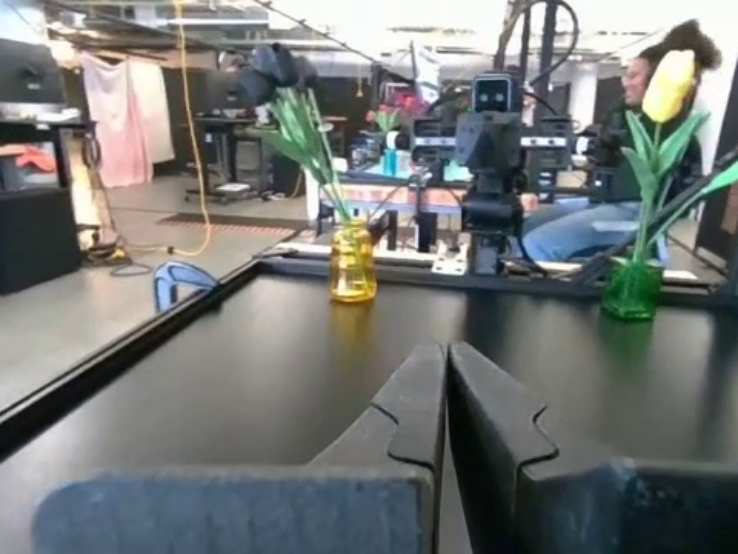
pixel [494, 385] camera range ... 80 mm
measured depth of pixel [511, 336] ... 584 mm
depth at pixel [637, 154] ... 532 mm
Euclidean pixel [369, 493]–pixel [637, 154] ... 600 mm
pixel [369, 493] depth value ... 34 mm
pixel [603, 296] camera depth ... 673 mm
